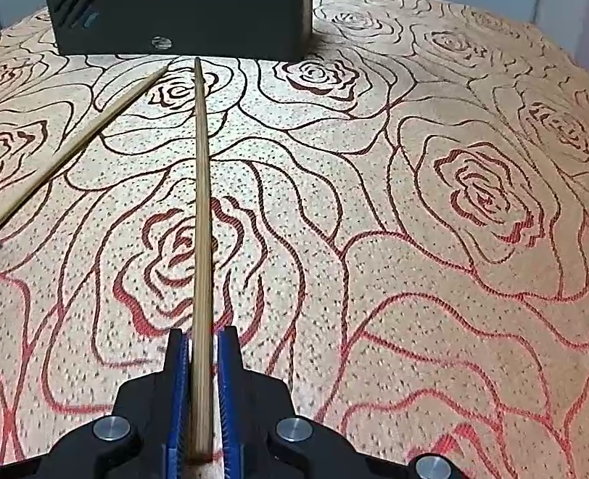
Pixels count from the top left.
Measured from the camera, the closer of the surface at (415, 86) and the surface at (129, 117) is the surface at (129, 117).
Along the camera's viewing axis, the surface at (523, 467) is 4 inches out.
The distance from the camera to the surface at (328, 148) comes out to 9 inches.
